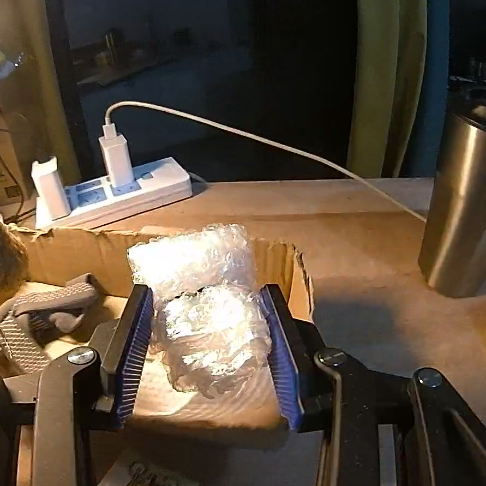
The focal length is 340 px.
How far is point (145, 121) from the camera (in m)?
0.708
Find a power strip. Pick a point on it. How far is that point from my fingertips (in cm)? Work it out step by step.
Where the fingertips would meet: pixel (207, 297), depth ≈ 12.9 cm
Power strip: pixel (160, 184), depth ≈ 39.4 cm
Forward = object depth - fingertip depth = 39.4 - 12.9 = 26.5 cm
Right of the fingertips ≈ -5.4 cm
Down from the fingertips ≈ -6.1 cm
Distance = √(forward² + right² + down²) = √(26.5² + (-5.4)² + (-6.1)²) = 27.7 cm
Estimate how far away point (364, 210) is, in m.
0.350
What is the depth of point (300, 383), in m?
0.072
